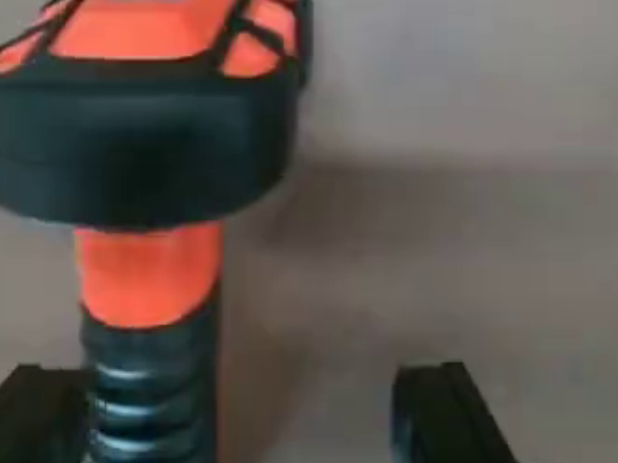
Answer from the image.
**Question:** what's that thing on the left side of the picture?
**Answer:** it's an orange and black tool-like object with a chunky head and a ribbed black lower part.

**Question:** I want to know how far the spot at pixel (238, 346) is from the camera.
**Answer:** about 24.1 cm

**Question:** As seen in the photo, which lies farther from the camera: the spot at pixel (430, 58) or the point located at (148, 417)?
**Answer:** the spot at pixel (430, 58)

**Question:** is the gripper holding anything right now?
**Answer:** doesn't look like it

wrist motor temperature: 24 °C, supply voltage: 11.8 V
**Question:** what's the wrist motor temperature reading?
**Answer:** the wrist motor temperature is 24 °C.

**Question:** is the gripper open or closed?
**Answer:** open

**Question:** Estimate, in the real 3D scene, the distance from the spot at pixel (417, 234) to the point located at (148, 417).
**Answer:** about 10.8 cm

